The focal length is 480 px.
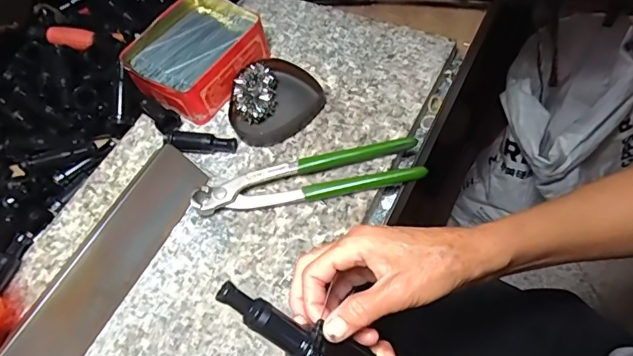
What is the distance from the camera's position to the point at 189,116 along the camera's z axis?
479 millimetres

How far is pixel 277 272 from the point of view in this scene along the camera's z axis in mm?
395

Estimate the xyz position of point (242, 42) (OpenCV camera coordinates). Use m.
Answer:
(-0.075, -0.139, 0.494)

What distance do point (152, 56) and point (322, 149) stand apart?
0.671ft

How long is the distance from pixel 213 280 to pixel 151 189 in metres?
0.100

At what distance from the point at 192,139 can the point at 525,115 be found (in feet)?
1.938

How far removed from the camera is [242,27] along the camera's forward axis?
523 millimetres

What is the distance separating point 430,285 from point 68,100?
0.397 meters

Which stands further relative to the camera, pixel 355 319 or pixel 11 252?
pixel 11 252

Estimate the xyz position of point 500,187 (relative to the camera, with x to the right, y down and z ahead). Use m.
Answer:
(0.382, 0.020, 1.004)

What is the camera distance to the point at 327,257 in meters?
0.314

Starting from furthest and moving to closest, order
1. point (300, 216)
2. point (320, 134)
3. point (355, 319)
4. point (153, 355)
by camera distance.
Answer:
point (320, 134) → point (300, 216) → point (153, 355) → point (355, 319)

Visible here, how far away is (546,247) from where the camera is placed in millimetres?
312

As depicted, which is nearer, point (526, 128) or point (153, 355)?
point (153, 355)

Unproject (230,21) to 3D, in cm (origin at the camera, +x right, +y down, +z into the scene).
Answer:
(-9.3, -17.0, 52.7)

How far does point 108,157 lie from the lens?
1.566 feet

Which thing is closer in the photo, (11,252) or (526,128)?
(11,252)

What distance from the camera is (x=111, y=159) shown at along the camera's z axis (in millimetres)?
476

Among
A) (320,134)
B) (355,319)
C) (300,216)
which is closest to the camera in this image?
(355,319)

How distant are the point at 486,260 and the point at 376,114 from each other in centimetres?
20.4

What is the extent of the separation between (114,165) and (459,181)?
839 mm

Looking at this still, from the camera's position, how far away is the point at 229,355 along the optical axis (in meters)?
0.365

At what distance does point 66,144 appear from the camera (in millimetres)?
485
